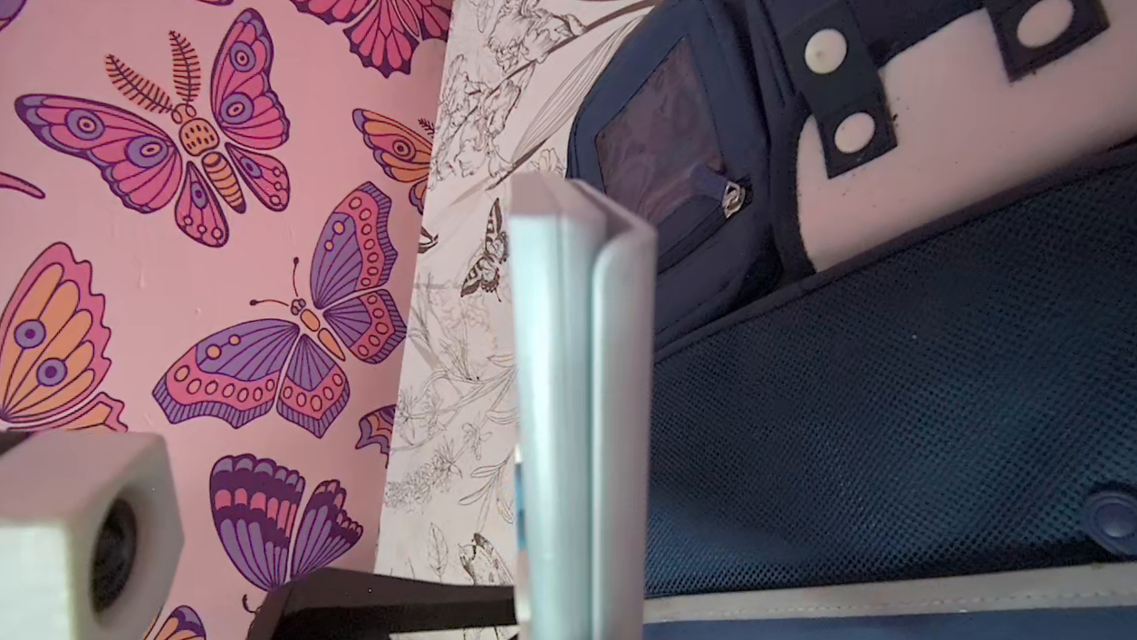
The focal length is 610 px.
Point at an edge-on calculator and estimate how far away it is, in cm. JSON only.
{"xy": [577, 445], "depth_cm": 7.5}
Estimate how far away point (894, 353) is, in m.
0.20
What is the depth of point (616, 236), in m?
0.07
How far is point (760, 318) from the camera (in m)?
0.24
